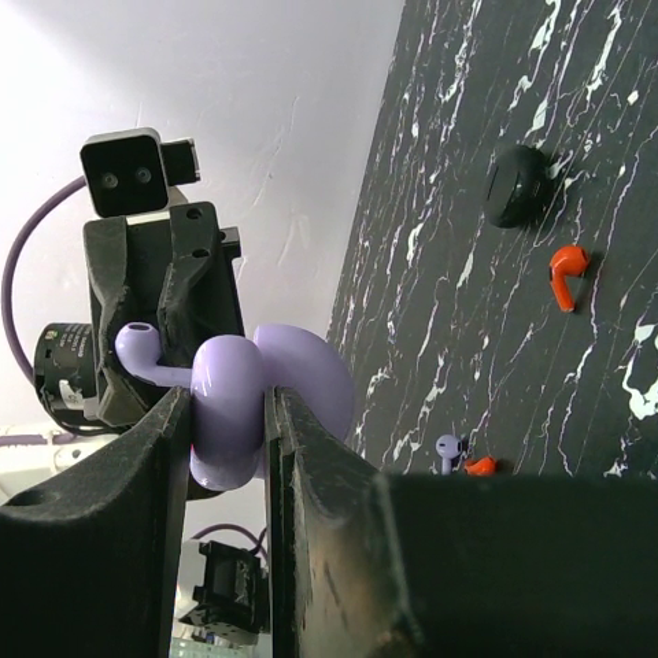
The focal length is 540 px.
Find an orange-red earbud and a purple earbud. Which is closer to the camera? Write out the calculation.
Orange-red earbud: pixel (570, 261), depth ~ 26.2 cm
Purple earbud: pixel (448, 451), depth ~ 35.3 cm
Comparison: 26.2 < 35.3
Closer: orange-red earbud
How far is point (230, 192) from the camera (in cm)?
76.2
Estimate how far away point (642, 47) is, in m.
0.26
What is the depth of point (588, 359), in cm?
25.2
